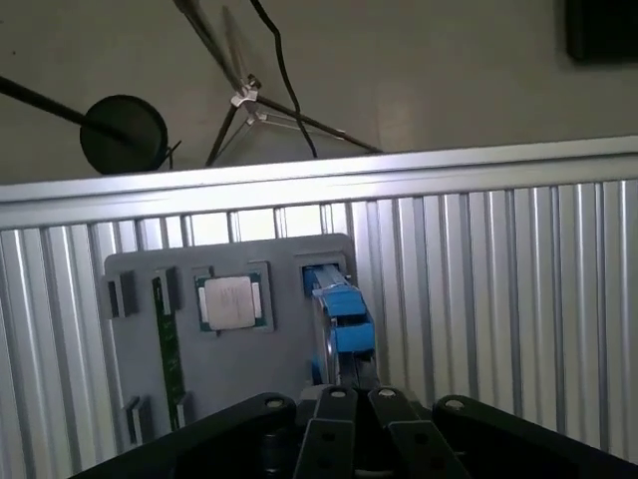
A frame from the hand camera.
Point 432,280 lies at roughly 34.1 centimetres from the camera.
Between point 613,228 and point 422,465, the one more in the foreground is point 422,465.
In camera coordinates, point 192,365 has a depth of 33.1 centimetres.
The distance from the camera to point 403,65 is 111.8 centimetres.
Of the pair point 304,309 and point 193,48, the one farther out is point 193,48.
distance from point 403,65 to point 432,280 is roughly 95.8 centimetres
